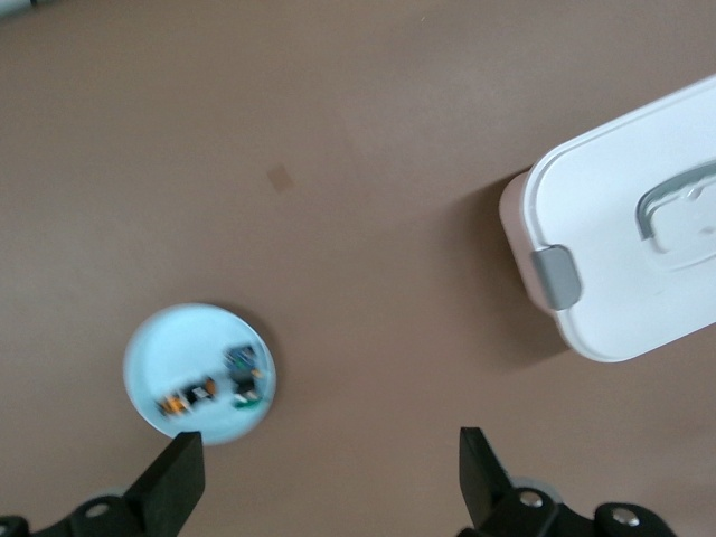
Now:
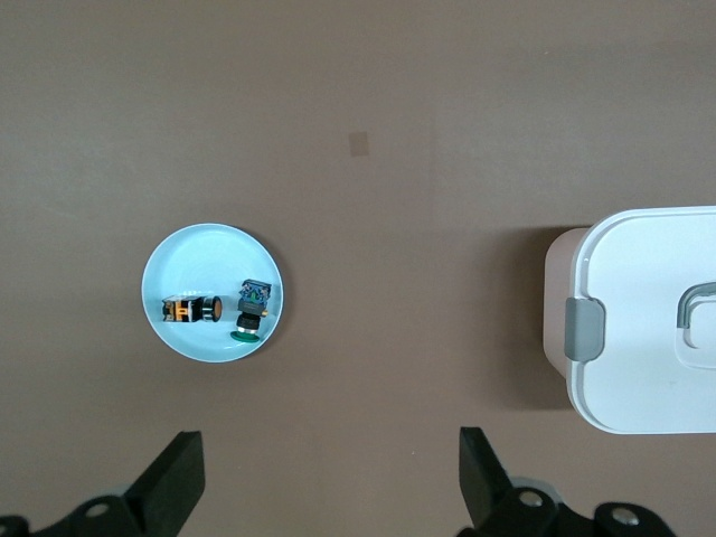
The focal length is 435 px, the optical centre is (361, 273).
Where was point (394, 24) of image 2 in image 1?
[266, 49]
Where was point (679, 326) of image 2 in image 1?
[644, 237]
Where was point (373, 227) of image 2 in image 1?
[326, 251]
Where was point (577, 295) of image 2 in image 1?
[538, 247]
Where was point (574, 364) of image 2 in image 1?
[560, 313]
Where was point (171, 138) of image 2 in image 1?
[99, 243]
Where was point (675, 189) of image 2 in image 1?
[596, 100]
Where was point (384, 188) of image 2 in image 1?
[321, 210]
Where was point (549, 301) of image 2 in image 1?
[519, 255]
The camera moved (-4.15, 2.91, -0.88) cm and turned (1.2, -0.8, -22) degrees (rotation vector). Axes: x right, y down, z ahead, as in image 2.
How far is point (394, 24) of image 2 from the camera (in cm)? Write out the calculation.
Same point in image 1: (266, 49)
Lens distortion: small
With the camera's turn undone = (266, 49) rotated by (-1.2, 0.8, 22) degrees = (361, 43)
Parallax in x = 361 - 394 = -33 px
Pixels from centre = 361 - 361 = 0 px
Depth = (focal length * move right - pixels from centre * move ahead) / parallax = (435 * (-4.15) - 0 * (-0.88)) / (-33) = (-1805.25 - 0) / (-33) = -1805.25 / (-33) = 54.7 cm
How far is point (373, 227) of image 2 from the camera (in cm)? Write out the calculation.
Same point in image 1: (326, 251)
Lens distortion: small
With the camera's turn undone = (326, 251) rotated by (-1.2, 0.8, 22) degrees = (341, 250)
Parallax in x = 341 - 373 = -32 px
Pixels from centre = 341 - 361 = -20 px
Depth = (focal length * move right - pixels from centre * move ahead) / parallax = (435 * (-4.15) - (-20) * (-0.88)) / (-32) = (-1805.25 - 17.6) / (-32) = -1822.85 / (-32) = 57.0 cm
